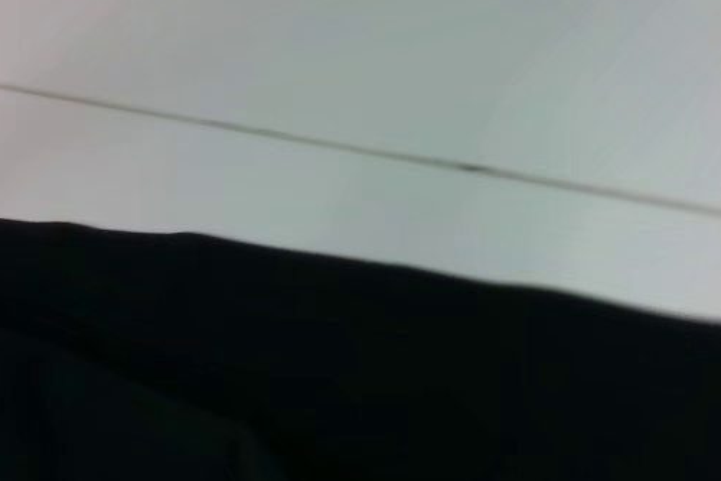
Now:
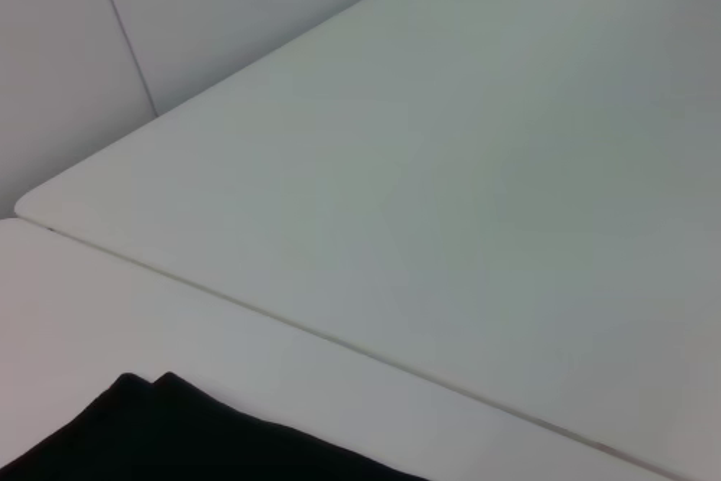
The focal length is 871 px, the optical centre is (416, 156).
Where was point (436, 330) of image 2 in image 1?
[118, 65]
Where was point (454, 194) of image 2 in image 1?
out of view
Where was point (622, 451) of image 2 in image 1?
[281, 131]
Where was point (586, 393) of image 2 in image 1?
[254, 93]
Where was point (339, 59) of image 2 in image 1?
out of view
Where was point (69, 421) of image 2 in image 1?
out of view
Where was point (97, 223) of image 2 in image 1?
out of view
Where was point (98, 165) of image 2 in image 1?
out of view
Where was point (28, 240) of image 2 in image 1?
out of view
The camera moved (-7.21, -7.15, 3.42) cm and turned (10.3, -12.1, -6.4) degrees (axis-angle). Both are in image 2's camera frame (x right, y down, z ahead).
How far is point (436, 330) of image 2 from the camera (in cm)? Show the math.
Same point in image 1: (118, 65)
Lens distortion: small
With the camera's turn undone = (118, 65) rotated by (-10.3, 12.1, 6.4) degrees = (316, 202)
Parallax in y = 202 − 330 = -128 px
Pixels from centre = 202 − 156 = 46 px
Depth = (focal length × move down − pixels from centre × move ahead) / parallax = (871 × (-7.15) − 46 × 3.42) / (-128) = (-6227.65 − 157.32) / (-128) = -6384.97 / (-128) = 49.9 cm
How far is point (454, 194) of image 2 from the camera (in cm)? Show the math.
Same point in image 1: out of view, so can't triangulate
Depth ≈ 63.2 cm
